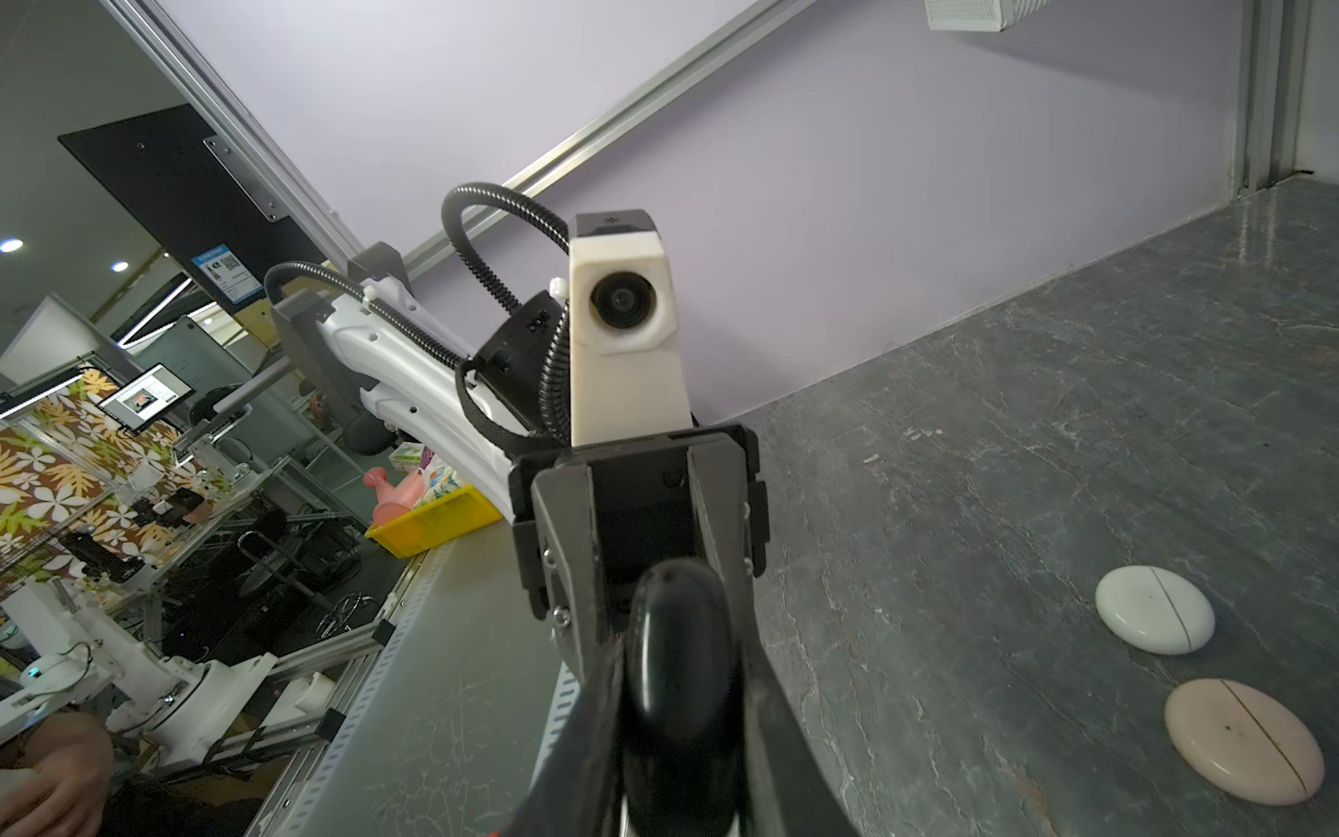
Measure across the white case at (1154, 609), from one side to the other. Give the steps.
Actual size ≈ 4.9 cm
Edge pixels: (1136, 647), (1173, 572)
Apparent size = √((1173 − 1136)² + (647 − 572)²) = 84 px
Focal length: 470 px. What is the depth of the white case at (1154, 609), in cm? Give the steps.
Depth = focal length × actual size ÷ apparent size = 470 × 4.9 ÷ 84 = 27.4 cm
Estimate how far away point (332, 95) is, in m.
0.56
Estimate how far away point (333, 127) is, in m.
0.58
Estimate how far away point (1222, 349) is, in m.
0.39
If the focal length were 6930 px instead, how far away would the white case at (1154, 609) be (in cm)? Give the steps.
Depth = focal length × actual size ÷ apparent size = 6930 × 4.9 ÷ 84 = 404.2 cm
